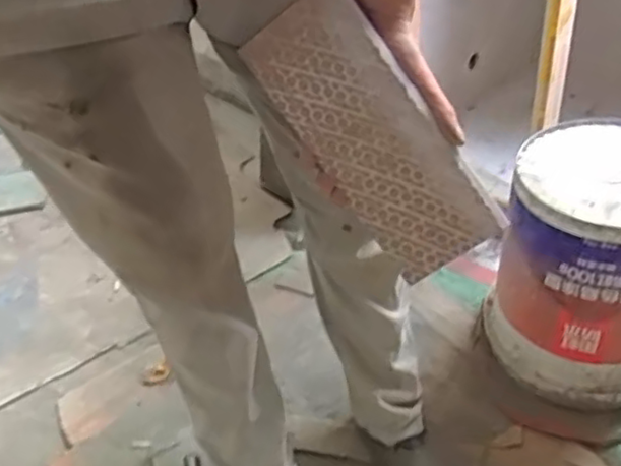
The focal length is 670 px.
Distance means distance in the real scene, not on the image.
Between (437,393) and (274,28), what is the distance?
0.714 meters

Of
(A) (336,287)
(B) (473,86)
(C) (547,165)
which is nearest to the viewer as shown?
(A) (336,287)

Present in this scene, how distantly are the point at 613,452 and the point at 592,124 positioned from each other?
0.511 m

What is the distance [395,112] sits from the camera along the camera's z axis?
0.669m

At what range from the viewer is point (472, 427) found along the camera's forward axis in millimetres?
1080

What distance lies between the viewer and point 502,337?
115.8 centimetres

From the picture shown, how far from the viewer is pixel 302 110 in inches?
27.04

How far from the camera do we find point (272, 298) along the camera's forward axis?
136.1cm

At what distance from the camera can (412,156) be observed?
0.681 m

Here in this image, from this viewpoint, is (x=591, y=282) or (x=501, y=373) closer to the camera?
(x=591, y=282)

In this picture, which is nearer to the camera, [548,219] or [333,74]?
[333,74]

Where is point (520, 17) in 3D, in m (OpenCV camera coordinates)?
(0.515, -0.527, 1.634)

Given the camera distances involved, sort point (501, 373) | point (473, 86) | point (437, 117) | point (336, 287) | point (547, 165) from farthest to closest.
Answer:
point (473, 86) > point (501, 373) > point (547, 165) > point (336, 287) > point (437, 117)

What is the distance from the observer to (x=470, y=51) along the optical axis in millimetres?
1637

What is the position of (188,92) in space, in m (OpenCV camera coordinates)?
(-0.122, -0.141, 0.667)

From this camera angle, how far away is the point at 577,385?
106.7 centimetres

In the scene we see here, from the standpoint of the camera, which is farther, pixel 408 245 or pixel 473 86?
pixel 473 86

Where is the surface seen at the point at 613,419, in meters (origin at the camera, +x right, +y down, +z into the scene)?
(0.482, 0.297, 1.065)

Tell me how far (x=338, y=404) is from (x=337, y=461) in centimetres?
10.5

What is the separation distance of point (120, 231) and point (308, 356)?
2.129ft

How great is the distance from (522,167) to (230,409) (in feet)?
1.812

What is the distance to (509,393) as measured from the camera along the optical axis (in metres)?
1.118

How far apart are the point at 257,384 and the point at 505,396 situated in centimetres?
47.0
